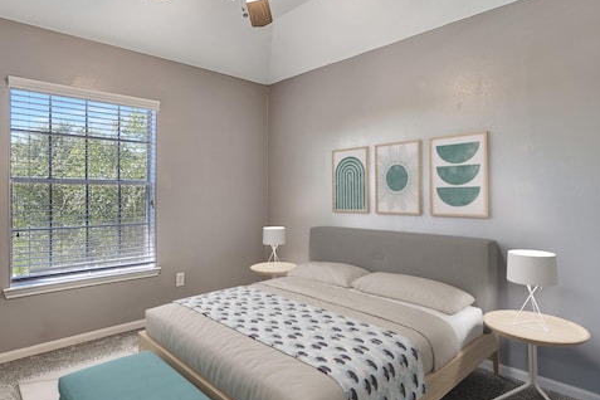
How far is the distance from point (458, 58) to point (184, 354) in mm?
3017

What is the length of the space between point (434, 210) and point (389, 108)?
1047mm

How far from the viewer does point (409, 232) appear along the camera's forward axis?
3.36 meters

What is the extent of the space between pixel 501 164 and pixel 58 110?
3671 millimetres

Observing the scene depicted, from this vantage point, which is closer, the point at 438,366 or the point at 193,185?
the point at 438,366

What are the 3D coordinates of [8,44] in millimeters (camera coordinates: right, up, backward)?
(-2363, 1258, -2604)

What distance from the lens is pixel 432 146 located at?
319cm

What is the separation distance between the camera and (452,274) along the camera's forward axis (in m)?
2.94

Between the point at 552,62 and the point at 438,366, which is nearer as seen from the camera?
the point at 438,366

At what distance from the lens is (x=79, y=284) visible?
305 cm

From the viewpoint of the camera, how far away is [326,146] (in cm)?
400

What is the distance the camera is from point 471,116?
118 inches

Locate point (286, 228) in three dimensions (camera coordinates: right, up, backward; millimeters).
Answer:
(-194, -352, -4460)

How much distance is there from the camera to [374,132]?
3.60 m

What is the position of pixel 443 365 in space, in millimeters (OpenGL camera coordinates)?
(834, -979, -2233)

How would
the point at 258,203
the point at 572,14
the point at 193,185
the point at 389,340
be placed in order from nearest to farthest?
the point at 389,340 → the point at 572,14 → the point at 193,185 → the point at 258,203

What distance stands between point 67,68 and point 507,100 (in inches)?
142

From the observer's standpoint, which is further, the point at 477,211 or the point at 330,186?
the point at 330,186

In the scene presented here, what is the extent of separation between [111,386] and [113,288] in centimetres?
186

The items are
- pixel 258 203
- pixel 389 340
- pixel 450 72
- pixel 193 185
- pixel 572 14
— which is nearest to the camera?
pixel 389 340

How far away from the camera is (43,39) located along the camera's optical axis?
2.78 metres

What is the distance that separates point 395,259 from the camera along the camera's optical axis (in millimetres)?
3267

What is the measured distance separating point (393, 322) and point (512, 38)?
87.8 inches
